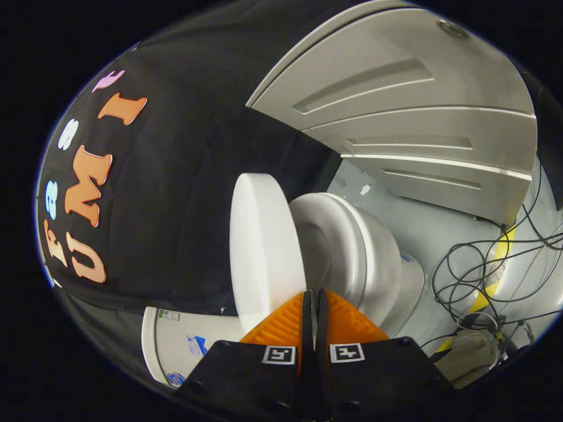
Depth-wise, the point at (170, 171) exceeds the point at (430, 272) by 14 in.
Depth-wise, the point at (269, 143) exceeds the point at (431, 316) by 22 in.
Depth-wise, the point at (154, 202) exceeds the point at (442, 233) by 14 in.
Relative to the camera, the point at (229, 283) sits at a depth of 42 in.
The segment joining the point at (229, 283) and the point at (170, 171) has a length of 31 in.
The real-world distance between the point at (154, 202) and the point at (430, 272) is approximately 43 in.
